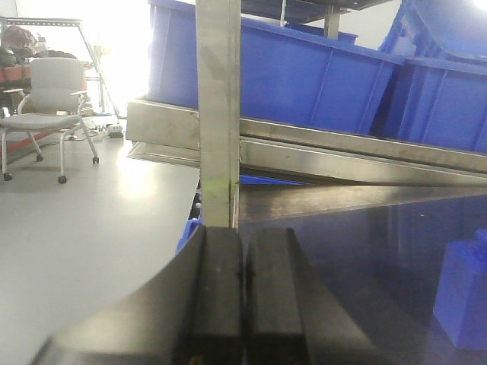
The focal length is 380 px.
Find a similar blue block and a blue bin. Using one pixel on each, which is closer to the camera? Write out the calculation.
Similar blue block: at (460, 306), depth ≈ 28.1 cm
Blue bin: at (438, 104), depth ≈ 66.0 cm
Comparison: 28.1 < 66.0
Closer to the camera: similar blue block
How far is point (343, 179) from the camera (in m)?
0.632
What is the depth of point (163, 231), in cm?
187.8
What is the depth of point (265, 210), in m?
0.522
